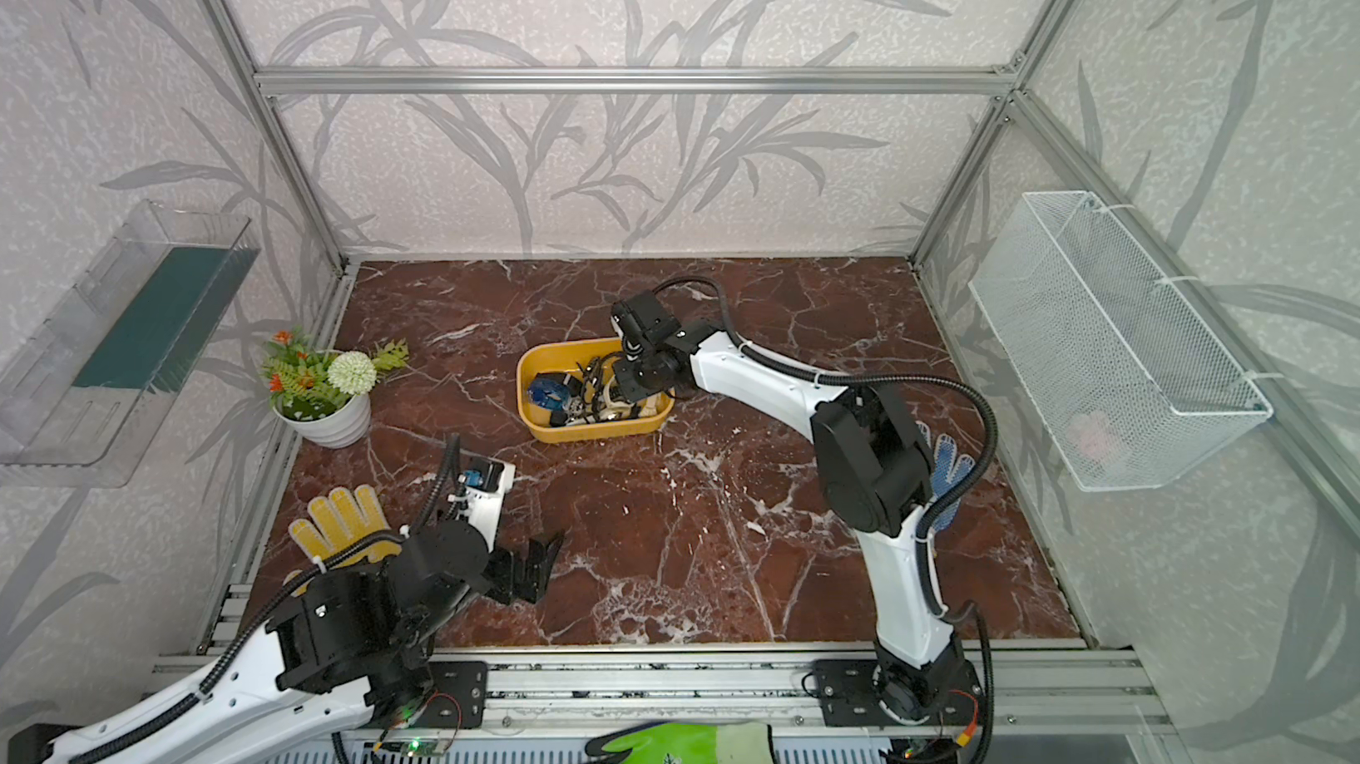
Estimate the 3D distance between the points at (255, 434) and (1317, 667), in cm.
133.1
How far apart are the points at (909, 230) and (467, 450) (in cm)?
94.8
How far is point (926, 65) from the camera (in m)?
0.97
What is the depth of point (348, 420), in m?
0.91
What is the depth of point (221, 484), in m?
0.91
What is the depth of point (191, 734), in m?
0.47
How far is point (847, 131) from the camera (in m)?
1.06
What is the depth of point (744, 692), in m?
0.77
